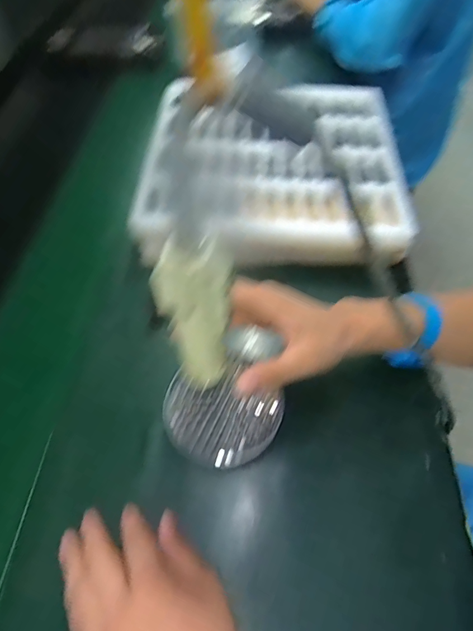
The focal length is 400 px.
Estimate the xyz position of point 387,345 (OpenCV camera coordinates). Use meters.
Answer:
(0.143, 0.029, 0.384)

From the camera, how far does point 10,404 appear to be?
46.4 cm

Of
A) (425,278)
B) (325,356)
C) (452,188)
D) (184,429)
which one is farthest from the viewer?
(425,278)

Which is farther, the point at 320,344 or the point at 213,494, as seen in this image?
the point at 213,494

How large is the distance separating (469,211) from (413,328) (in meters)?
0.852

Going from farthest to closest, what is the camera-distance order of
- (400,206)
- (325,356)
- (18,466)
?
(400,206) > (18,466) > (325,356)

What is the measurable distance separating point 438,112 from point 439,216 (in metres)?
0.273

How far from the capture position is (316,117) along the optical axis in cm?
62.5

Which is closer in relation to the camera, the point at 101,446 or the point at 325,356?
the point at 325,356

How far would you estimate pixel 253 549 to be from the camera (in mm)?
379

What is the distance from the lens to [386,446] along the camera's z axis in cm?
40.9

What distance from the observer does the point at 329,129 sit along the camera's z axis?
0.595 meters

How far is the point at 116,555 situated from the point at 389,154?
564 mm

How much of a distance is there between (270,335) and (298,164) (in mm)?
303

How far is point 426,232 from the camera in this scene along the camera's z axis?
3.980 feet

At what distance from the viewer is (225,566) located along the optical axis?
369 millimetres

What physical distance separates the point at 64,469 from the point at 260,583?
208mm

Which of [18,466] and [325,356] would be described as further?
[18,466]

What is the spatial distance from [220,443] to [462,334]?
27.0 centimetres

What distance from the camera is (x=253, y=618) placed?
13.65 inches

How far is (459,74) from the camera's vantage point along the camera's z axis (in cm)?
87.4

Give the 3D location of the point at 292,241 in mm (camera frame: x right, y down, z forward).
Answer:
(72, -94, 519)

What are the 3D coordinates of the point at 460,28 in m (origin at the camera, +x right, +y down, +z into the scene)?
(0.427, -0.546, 0.770)
